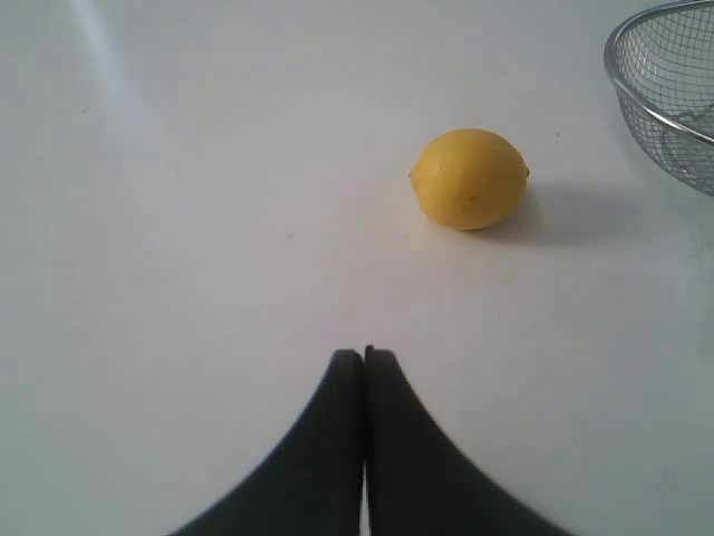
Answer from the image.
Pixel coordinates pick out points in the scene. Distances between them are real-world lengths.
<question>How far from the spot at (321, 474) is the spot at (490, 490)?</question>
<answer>0.9 inches.</answer>
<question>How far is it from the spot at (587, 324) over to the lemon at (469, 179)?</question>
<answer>3.6 inches.</answer>
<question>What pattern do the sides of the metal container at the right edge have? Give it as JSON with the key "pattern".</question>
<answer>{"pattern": "wire mesh"}</answer>
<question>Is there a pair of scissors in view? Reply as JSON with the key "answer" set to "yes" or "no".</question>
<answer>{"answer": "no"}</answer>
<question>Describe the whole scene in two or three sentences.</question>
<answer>A yellow lemon rests on a plain, pale surface, casting a soft shadow to its right. Part of a metal wire mesh basket shows at the upper right edge. The dark, pointed fingers of a gripper reach in from the bottom.</answer>
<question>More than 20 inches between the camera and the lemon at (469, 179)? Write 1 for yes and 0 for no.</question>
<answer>0</answer>
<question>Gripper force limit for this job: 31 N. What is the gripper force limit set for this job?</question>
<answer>31 N</answer>
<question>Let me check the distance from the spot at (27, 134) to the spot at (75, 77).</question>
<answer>3.5 inches.</answer>
